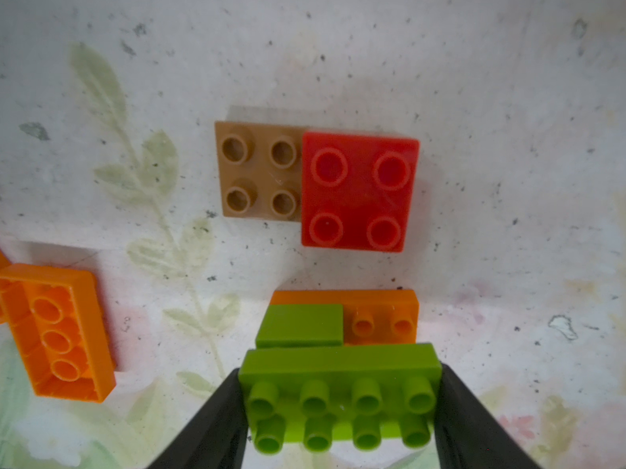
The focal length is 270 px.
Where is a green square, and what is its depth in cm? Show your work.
Location: (307, 324)
Opposite edges: (260, 327), (343, 324)
Apparent size = sqrt((343 - 260)**2 + (327 - 324)**2) = 83 px
Physical size ~ 3.1 cm
Depth = focal length * physical size / apparent size = 270 * 3.1 / 83 = 10.1 cm
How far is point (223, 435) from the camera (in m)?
0.066
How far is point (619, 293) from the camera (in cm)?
11.9
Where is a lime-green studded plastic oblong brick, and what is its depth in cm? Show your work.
Location: (360, 391)
Opposite edges: (244, 401), (437, 395)
Apparent size = sqrt((437 - 244)**2 + (401 - 395)**2) = 193 px
Physical size ~ 5.8 cm
Depth = focal length * physical size / apparent size = 270 * 5.8 / 193 = 8.1 cm
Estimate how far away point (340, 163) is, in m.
0.070
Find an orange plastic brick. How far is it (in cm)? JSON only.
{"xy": [51, 306], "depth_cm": 11.3}
